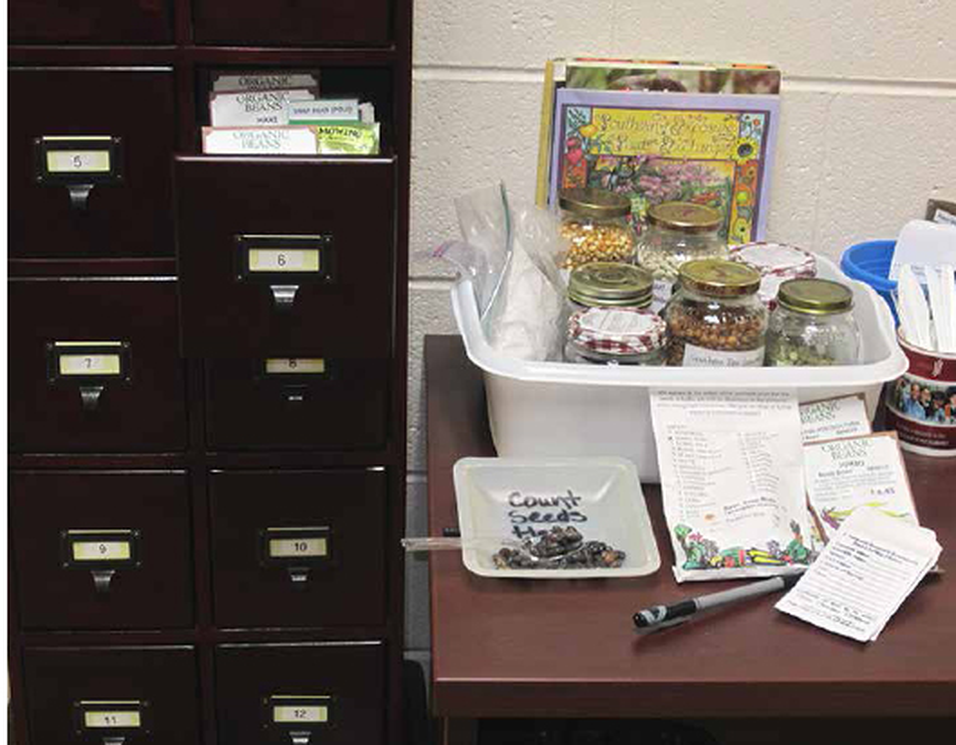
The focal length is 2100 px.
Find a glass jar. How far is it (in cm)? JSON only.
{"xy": [678, 243], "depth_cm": 175.7}
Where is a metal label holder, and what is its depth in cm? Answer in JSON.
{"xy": [284, 277], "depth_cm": 164.9}
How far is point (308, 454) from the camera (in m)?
1.789
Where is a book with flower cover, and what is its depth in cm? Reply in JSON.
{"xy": [669, 152], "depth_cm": 188.9}
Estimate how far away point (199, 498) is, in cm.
180.1
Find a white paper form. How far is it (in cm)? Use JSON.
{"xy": [732, 481], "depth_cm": 158.2}
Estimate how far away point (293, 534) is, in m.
1.814
